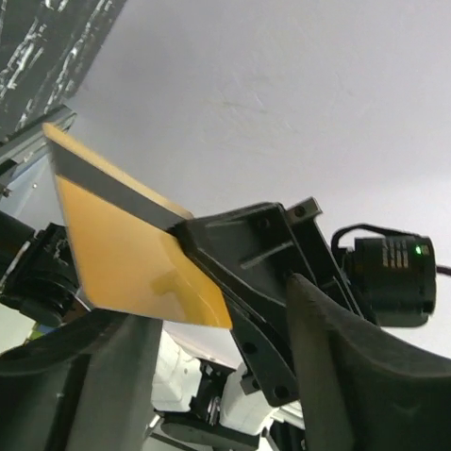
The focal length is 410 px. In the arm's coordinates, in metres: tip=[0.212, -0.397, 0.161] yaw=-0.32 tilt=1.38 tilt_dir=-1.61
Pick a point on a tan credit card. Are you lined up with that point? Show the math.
Tan credit card: pixel (143, 280)
Where the gripper would land if it went straight down: (175, 251)
Gap right in the image ≈ 0.000 m
Gap up in the image ≈ 0.022 m (measured in the arm's xy plane; from this camera angle, the point appears below the landing spot)
Image right, in the arm's axes = (cos(yaw), sin(yaw)) = (cos(-0.32), sin(-0.32)) = (0.949, -0.315)
Image up, in the arm's axes = (-sin(yaw), cos(yaw)) = (0.315, 0.949)
Move = gap right × image right + gap up × image up = 0.000 × (0.949, -0.315) + 0.022 × (0.315, 0.949) = (0.007, 0.021) m
Target = tip + move = (0.212, -0.397) + (0.007, 0.021) = (0.219, -0.376) m
Length of the move = √(0.007² + 0.021²) = 0.022 m
Lined up (within 0.02 m)? 0.022 ≥ 0.02, so no
